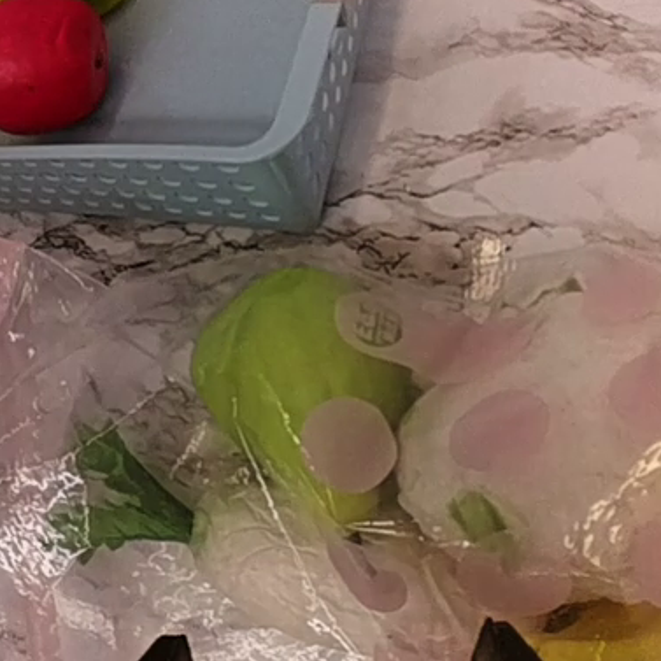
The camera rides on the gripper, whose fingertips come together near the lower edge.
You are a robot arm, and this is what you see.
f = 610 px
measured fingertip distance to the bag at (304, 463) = 6.7cm
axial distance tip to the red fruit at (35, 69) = 21.2cm
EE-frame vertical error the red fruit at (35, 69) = 10.0cm up
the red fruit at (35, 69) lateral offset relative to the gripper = 13.4cm to the left
